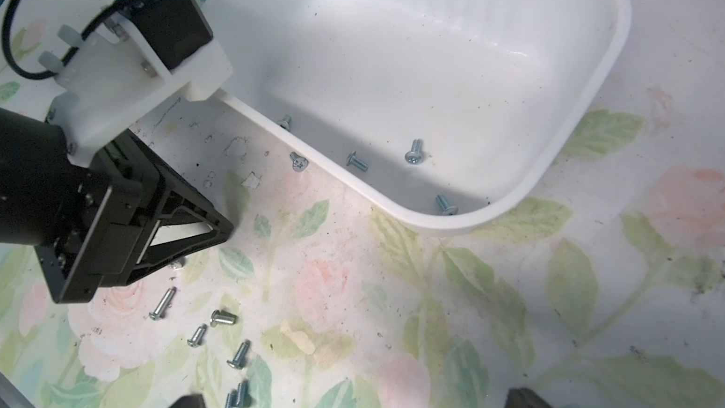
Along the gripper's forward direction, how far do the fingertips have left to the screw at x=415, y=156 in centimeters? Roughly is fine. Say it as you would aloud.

Sixteen centimetres.

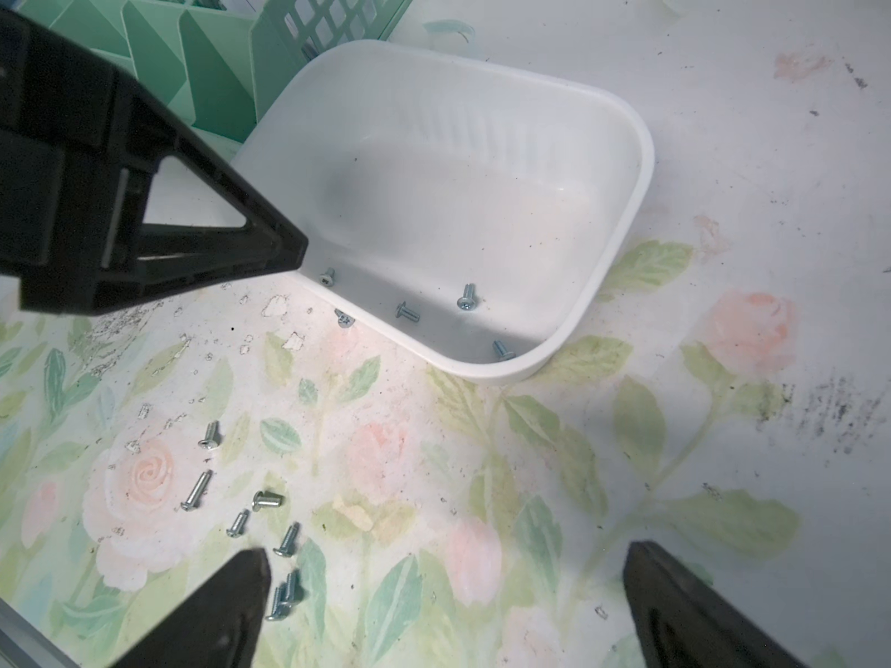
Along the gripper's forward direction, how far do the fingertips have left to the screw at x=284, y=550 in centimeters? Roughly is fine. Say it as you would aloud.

Nine centimetres.

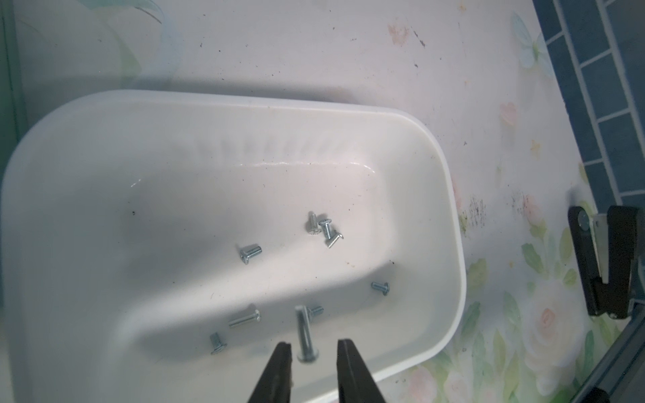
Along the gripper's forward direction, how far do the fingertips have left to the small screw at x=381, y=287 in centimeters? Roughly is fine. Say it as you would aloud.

Ten centimetres.

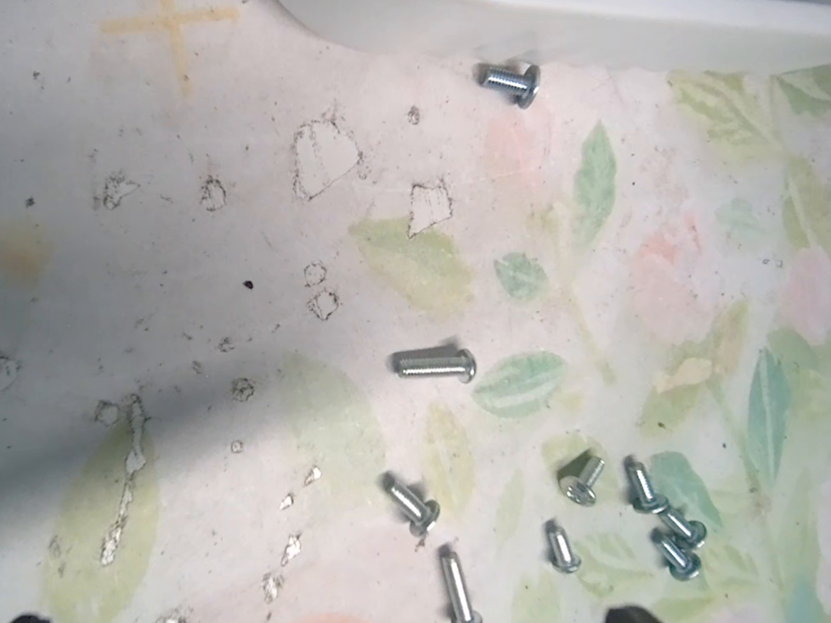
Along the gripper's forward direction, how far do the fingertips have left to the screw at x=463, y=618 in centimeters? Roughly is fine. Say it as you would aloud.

Six centimetres.

